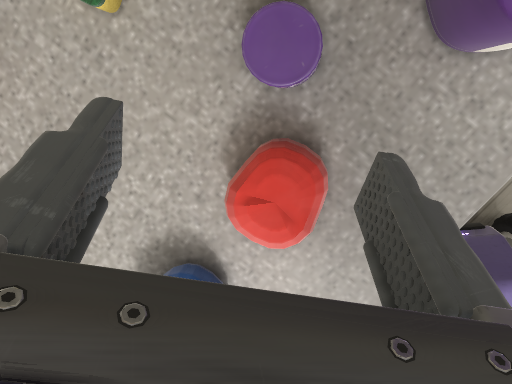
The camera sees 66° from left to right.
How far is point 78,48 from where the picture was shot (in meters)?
0.33

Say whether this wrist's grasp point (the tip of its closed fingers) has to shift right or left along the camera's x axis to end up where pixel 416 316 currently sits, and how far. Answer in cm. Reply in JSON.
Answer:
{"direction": "right", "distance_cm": 3.2}

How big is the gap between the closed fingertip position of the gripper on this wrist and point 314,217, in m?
0.15

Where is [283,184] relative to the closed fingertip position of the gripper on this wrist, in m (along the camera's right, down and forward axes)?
(0.023, 0.008, 0.130)

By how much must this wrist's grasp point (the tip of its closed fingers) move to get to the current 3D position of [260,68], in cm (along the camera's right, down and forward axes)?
(0.6, -7.4, 12.6)

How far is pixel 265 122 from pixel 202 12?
9.9 cm

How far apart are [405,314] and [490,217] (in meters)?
1.34

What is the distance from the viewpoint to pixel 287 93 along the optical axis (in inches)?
12.59

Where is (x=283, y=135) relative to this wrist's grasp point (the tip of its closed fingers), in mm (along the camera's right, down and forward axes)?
(26, -34, 176)

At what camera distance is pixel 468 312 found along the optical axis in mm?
90

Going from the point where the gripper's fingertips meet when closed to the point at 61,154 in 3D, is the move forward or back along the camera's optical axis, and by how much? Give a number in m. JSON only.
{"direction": "back", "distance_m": 0.049}

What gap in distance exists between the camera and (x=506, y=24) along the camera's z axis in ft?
0.65

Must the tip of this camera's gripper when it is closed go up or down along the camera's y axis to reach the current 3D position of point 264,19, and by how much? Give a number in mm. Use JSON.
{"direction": "up", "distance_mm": 105}

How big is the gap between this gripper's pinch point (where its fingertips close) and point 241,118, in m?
0.18

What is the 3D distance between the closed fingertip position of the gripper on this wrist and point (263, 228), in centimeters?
14.3

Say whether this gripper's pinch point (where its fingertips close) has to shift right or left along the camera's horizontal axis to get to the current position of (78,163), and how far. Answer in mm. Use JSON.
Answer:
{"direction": "left", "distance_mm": 44}

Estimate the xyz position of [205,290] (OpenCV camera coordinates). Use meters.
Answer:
(-0.008, 0.016, 0.066)

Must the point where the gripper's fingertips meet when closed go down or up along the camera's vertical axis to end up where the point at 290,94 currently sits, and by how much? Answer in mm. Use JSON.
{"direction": "up", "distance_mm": 66}

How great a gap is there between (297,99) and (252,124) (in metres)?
0.04

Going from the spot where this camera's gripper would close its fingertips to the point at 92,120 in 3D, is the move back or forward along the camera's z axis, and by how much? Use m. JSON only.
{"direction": "back", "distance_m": 0.031}
